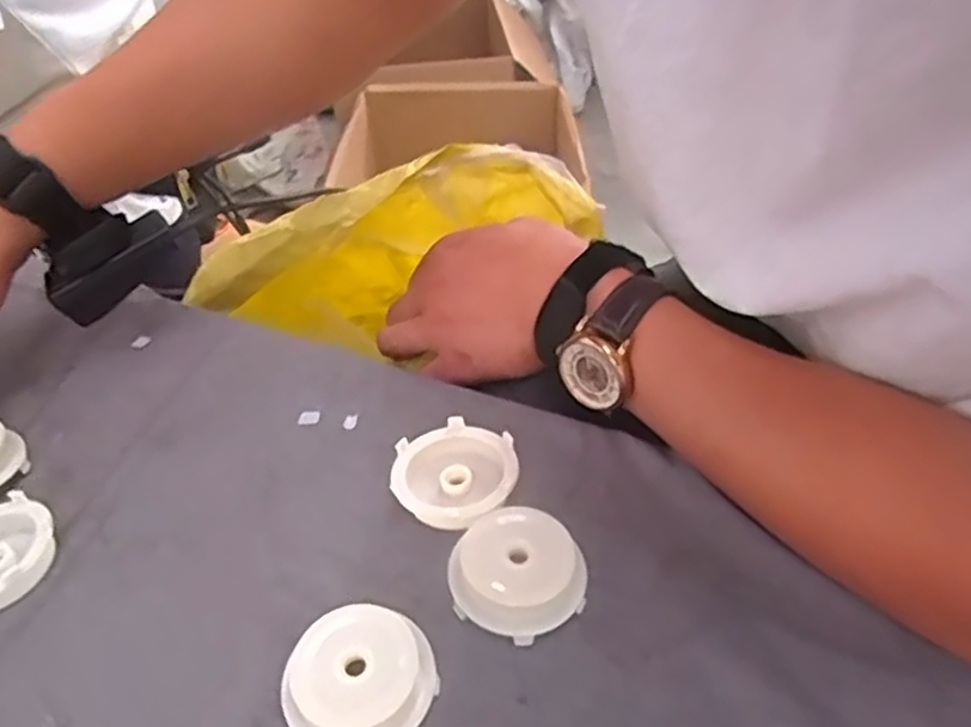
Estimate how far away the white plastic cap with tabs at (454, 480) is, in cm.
35.3
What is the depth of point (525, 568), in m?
0.31
